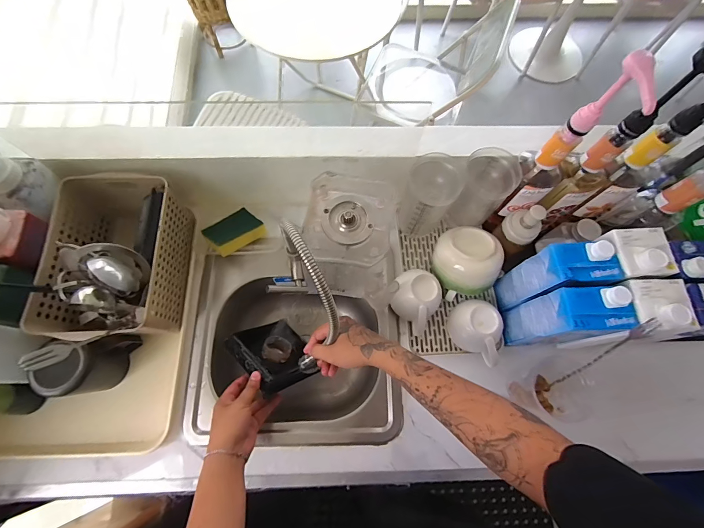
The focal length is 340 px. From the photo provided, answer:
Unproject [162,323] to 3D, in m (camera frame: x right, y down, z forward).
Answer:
(-0.306, 0.096, 0.551)

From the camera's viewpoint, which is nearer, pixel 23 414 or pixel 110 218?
pixel 23 414

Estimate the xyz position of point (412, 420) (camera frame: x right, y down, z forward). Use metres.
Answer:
(0.104, 0.269, 0.585)

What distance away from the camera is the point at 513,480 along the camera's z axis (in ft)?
1.250

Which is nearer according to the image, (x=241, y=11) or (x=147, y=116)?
(x=241, y=11)

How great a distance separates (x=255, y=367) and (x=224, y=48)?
1.919m

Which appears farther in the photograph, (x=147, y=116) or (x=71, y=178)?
(x=147, y=116)

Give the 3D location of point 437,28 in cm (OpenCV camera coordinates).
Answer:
(48.5, -133.4, 192.5)

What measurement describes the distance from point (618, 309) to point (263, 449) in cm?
57.6

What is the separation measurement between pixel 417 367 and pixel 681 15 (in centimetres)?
226.3

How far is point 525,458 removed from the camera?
0.371 metres

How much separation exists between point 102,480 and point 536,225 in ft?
2.704

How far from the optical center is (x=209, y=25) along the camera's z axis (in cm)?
171.6

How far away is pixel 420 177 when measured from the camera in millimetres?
581

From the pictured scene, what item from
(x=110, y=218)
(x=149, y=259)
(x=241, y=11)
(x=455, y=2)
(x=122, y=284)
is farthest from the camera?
(x=455, y=2)

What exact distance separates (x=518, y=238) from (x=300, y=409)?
536 millimetres

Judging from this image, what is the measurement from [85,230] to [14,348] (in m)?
0.217

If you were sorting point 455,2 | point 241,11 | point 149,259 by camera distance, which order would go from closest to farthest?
point 149,259 → point 241,11 → point 455,2

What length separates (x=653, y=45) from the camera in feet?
6.078

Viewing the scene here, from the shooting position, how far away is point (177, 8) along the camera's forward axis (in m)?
1.691

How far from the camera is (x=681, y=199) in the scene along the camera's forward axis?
48.2cm

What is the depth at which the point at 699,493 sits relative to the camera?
96.8 centimetres

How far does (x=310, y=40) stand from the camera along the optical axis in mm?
1150
